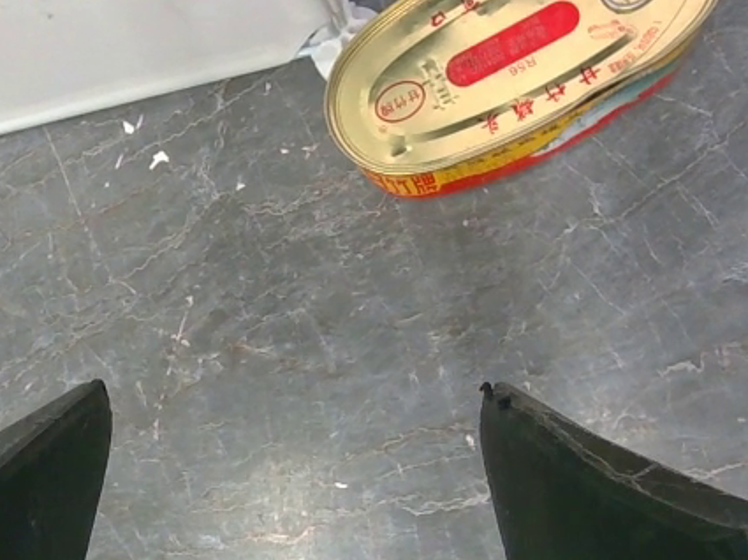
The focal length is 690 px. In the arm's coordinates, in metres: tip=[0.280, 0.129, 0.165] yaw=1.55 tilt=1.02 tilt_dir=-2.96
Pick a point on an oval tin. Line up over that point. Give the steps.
Oval tin: pixel (560, 23)
Spot straight below the gripper: (408, 401)
Gap right in the image: about 0.065 m
Gap up in the image: about 0.137 m
Image right, in the arm's axes = (cos(yaw), sin(yaw)) = (cos(1.55), sin(1.55)) = (0.021, 1.000)
Image up, in the arm's axes = (-sin(yaw), cos(yaw)) = (-1.000, 0.021)
Move = gap right * image right + gap up * image up = 0.065 * (0.021, 1.000) + 0.137 * (-1.000, 0.021) = (-0.136, 0.068) m
Target = tip + move = (0.280, 0.129) + (-0.136, 0.068) = (0.144, 0.197) m
Length of the move = sqrt((-0.136)^2 + 0.068^2) = 0.152 m
Lined up already (within 0.02 m)? 0.152 >= 0.02, so no
